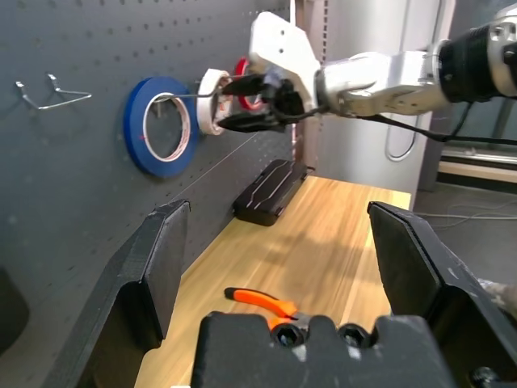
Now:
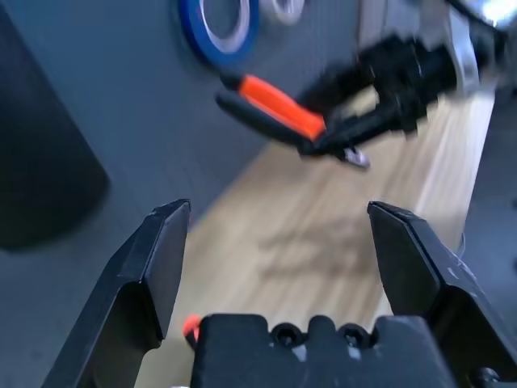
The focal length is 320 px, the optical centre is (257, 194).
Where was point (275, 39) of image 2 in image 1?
[215, 146]
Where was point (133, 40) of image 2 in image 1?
[75, 158]
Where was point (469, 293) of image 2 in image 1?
on the gripper
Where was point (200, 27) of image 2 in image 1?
[142, 144]
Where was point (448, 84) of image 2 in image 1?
moved
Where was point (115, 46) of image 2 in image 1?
[56, 165]
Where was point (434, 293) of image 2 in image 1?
on the gripper
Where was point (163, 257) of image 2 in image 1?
on the gripper
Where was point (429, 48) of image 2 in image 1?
moved
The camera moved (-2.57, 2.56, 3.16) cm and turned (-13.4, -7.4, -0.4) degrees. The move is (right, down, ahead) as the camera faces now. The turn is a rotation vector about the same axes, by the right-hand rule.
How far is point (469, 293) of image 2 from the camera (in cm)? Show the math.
Match in image 1: it moves with the camera, so can't triangulate
Estimated depth: about 7.4 cm
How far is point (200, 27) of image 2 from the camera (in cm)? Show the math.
Match in image 1: (142, 144)
Lens distortion: small
Corrected for the turn = (142, 144) rotated by (13.4, 7.4, 0.4) degrees = (182, 66)
Parallax in y = 66 - 27 = 39 px
Pixels from centre = 66 - 194 = -128 px
Depth = (focal length * move down - pixels from centre * move ahead) / parallax = (320 * 2.56 - (-128) * 3.16) / 39 = (819.2 - (-404.48)) / 39 = 1223.68 / 39 = 31.4 cm
